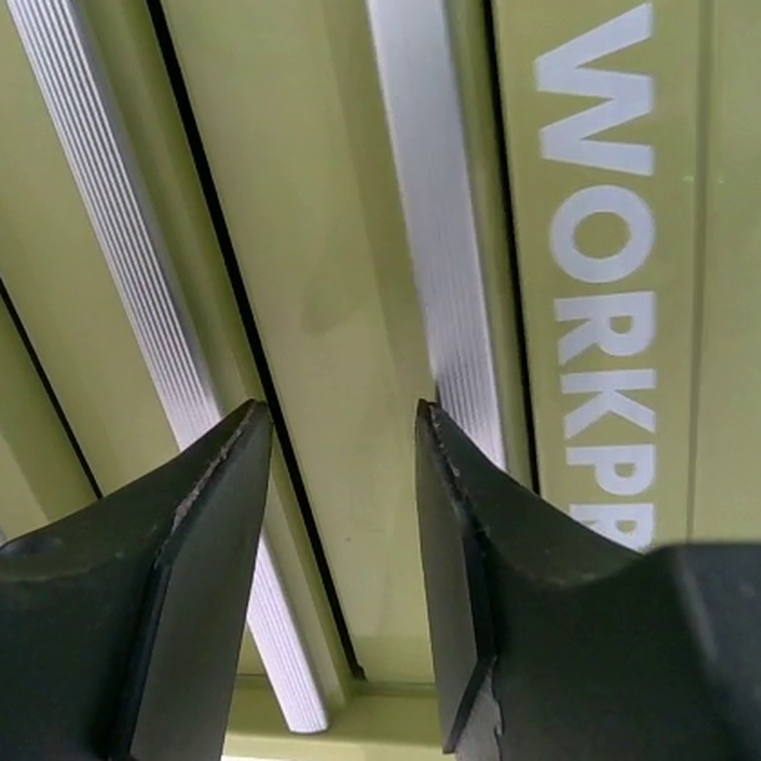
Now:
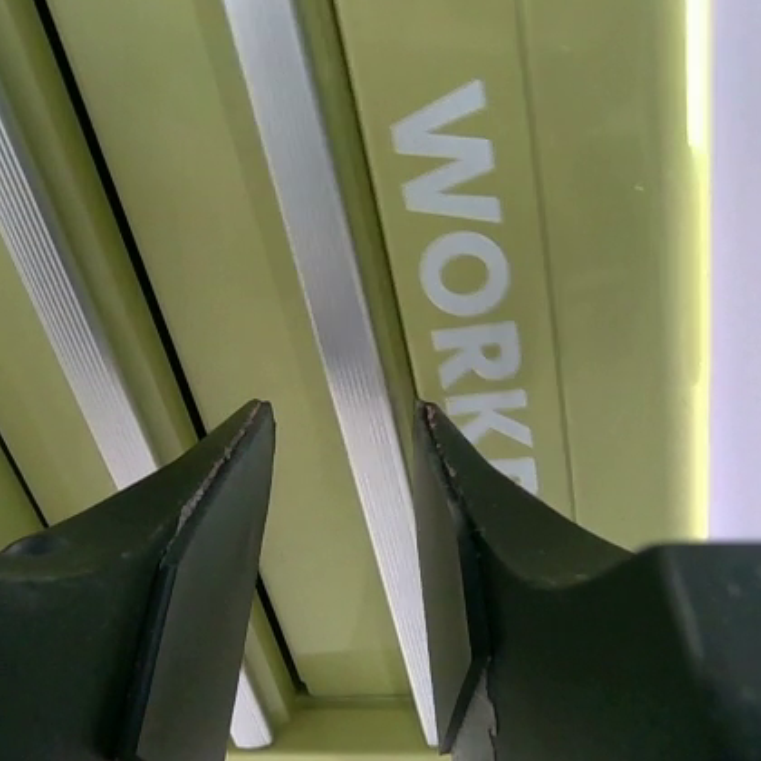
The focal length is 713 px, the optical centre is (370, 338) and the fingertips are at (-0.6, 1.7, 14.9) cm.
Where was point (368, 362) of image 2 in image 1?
[474, 335]
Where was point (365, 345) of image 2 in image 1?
[473, 316]
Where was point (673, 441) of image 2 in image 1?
out of view
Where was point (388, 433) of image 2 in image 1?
[489, 413]
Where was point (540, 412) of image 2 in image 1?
[669, 393]
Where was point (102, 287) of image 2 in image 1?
[182, 247]
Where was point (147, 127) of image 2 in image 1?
[242, 64]
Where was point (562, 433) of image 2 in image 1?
[691, 418]
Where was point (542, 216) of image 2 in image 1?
[702, 169]
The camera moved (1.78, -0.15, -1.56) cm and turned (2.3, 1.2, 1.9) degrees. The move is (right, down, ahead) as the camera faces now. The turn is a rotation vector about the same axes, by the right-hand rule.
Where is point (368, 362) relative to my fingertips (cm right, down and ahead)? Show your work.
Same point in image 1: (474, 335)
Lens distortion: small
Corrected for the turn = (474, 335) rotated by (-2.3, -1.2, -1.9) degrees = (459, 360)
Parallax in x = 459 - 368 = 91 px
Pixels from centre = 459 - 370 = 89 px
Depth = (focal length · move right - pixels from centre · move ahead) / parallax = (713 · 1.78 - 89 · (-1.56)) / 91 = (1269.14 - (-138.84)) / 91 = 1407.98 / 91 = 15.5 cm
Right of the camera = (x - centre x) · depth / focal length = (368 - 370) · 15.5 / 713 = 0.0 cm
Down from the camera = (y - centre y) · depth / focal length = (362 - 338) · 15.5 / 713 = 0.5 cm
Offset = (right, down, depth) - fingertips = (0.0, 0.5, 15.5) - (-0.6, 1.7, 14.9) = (0.6, -1.2, 0.6) cm
Would the fingertips close on that exact spot? maybe
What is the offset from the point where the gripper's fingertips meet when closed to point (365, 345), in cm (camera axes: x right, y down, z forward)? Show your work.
Same point in image 1: (473, 316)
Lens distortion: small
Corrected for the turn = (473, 316) rotated by (-2.3, -1.2, -1.9) degrees = (457, 342)
Parallax in x = 457 - 365 = 92 px
Pixels from centre = 457 - 370 = 87 px
Depth = (focal length · move right - pixels from centre · move ahead) / parallax = (713 · 1.78 - 87 · (-1.56)) / 92 = (1269.14 - (-135.72)) / 92 = 1404.86 / 92 = 15.3 cm
Right of the camera = (x - centre x) · depth / focal length = (365 - 370) · 15.3 / 713 = -0.1 cm
Down from the camera = (y - centre y) · depth / focal length = (345 - 338) · 15.3 / 713 = 0.2 cm
Offset = (right, down, depth) - fingertips = (-0.1, 0.2, 15.3) - (-0.6, 1.7, 14.9) = (0.5, -1.5, 0.4) cm
Would the fingertips close on that exact spot? maybe
